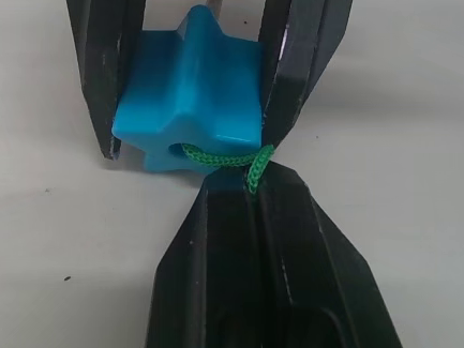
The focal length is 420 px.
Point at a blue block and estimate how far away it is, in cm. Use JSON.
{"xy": [192, 92], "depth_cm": 8.2}
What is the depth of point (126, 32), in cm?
9.0
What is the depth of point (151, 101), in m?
0.088
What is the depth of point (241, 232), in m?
0.068
